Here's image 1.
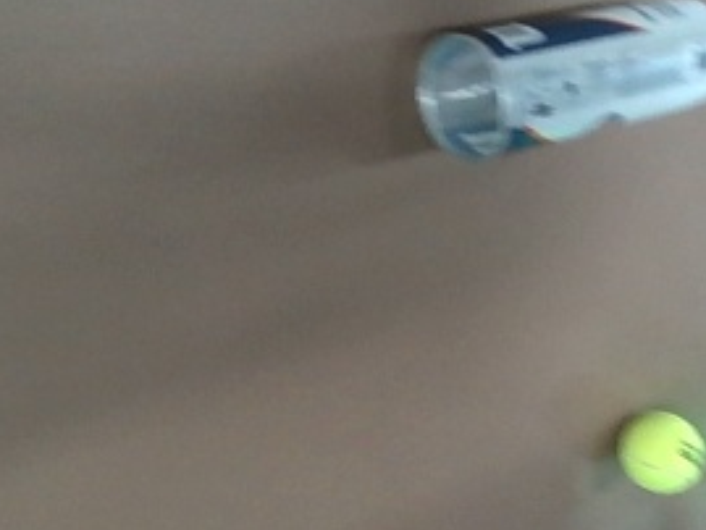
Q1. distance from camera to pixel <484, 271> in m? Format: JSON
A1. {"value_m": 0.697}

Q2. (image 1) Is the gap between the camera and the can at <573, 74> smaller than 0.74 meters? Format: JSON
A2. {"value": true}

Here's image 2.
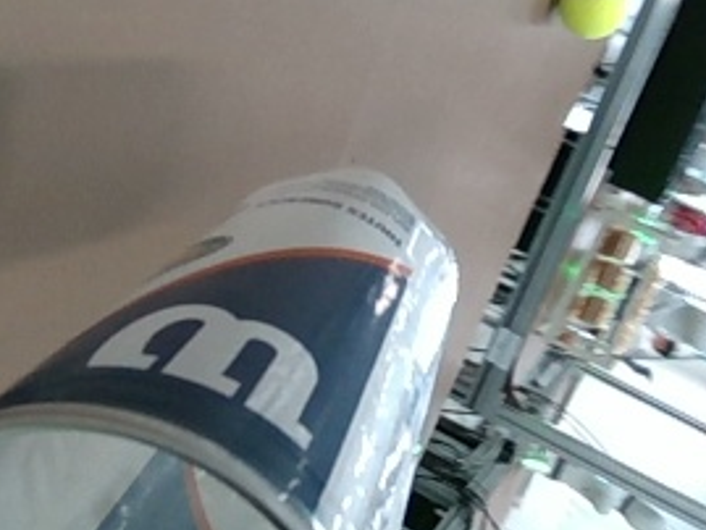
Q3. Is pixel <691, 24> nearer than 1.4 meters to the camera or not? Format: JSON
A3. {"value": false}

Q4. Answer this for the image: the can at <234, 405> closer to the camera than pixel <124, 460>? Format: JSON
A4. {"value": true}

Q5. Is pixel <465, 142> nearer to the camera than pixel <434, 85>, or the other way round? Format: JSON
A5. {"value": "pixel <434, 85>"}

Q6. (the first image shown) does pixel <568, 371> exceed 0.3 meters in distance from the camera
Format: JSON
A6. {"value": true}

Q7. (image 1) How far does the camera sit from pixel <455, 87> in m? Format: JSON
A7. {"value_m": 0.594}

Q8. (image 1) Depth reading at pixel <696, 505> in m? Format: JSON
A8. {"value_m": 0.975}

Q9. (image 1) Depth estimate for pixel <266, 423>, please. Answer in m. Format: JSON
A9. {"value_m": 0.633}

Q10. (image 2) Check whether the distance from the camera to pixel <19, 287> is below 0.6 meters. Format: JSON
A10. {"value": true}

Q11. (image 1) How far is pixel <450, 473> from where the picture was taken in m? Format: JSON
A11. {"value_m": 0.747}

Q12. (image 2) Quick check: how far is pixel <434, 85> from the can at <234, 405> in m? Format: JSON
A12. {"value_m": 0.615}

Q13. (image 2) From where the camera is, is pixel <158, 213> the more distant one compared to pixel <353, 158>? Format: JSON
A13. {"value": false}

